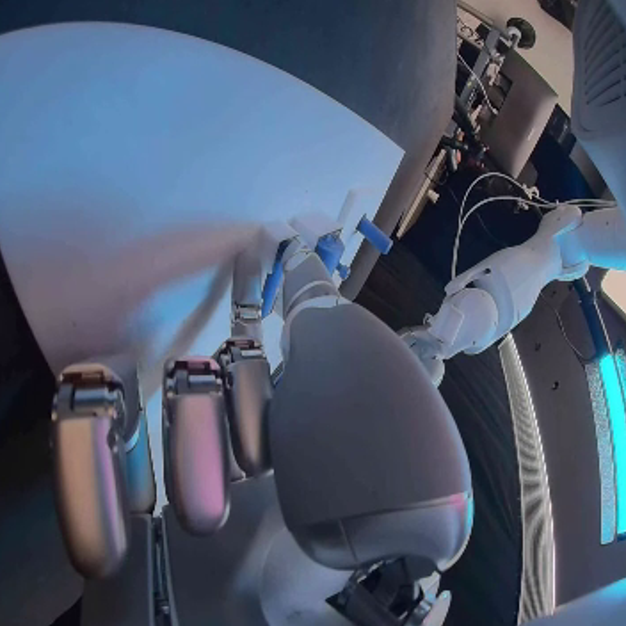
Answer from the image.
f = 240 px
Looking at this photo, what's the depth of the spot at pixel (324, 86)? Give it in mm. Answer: ~103 mm.
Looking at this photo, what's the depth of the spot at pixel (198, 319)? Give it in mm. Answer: ~119 mm.
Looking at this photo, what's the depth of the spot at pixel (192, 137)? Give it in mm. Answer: ~64 mm.
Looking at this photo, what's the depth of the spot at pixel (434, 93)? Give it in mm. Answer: ~289 mm.
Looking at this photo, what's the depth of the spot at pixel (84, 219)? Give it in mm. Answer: ~44 mm.
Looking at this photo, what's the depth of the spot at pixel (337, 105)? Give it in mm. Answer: ~121 mm.
